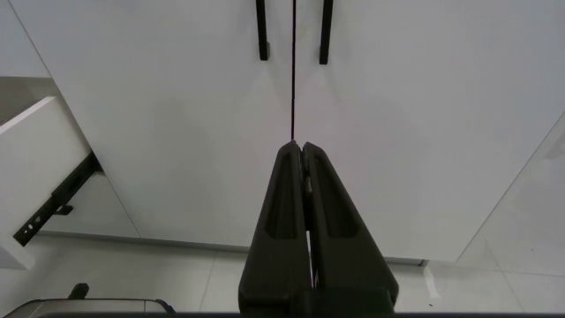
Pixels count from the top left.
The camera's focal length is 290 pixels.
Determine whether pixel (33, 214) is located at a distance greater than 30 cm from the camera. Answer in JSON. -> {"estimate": true}
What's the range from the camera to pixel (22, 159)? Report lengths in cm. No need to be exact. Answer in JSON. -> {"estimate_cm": 44}
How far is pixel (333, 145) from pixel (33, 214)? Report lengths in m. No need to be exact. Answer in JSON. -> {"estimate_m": 0.50}
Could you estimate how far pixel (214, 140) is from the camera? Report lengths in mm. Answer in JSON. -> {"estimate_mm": 506}
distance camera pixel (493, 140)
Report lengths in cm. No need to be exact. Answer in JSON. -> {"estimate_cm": 46}
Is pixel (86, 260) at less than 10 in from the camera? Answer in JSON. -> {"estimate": false}
